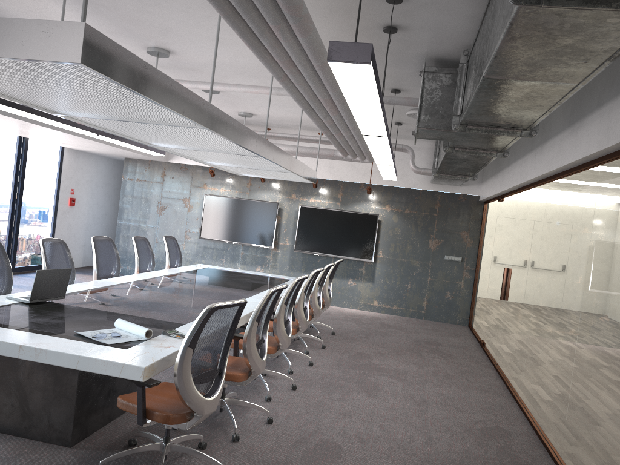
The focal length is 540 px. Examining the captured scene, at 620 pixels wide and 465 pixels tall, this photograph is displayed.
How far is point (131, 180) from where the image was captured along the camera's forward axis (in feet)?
38.3

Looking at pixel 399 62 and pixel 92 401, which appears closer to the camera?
pixel 92 401

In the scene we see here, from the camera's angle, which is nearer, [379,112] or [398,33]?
[379,112]

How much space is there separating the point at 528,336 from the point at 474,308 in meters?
4.43

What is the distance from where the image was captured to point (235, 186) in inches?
443

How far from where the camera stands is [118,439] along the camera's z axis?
3.77 meters

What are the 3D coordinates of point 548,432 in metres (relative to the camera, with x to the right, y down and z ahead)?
(2.06, 1.72, 4.62)

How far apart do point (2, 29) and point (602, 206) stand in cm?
402

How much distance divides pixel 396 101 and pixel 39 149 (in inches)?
296

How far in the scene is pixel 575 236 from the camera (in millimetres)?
4573

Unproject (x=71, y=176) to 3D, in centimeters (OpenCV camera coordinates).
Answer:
(-504, -118, 1136)

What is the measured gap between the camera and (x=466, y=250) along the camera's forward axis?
10419 mm

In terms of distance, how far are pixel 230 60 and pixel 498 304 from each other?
4.94 meters

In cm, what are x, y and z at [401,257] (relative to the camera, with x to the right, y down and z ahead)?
(181, 49, 1064)

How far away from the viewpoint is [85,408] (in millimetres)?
3667

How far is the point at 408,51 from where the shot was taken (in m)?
4.96

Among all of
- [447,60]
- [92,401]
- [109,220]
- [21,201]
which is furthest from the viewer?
[109,220]

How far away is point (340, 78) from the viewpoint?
2808 millimetres

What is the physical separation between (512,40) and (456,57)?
8.20 feet

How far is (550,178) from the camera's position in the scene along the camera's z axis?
5534 mm

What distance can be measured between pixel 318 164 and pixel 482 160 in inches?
187

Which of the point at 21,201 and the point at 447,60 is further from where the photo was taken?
the point at 21,201

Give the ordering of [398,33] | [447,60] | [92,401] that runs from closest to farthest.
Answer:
[92,401] → [398,33] → [447,60]
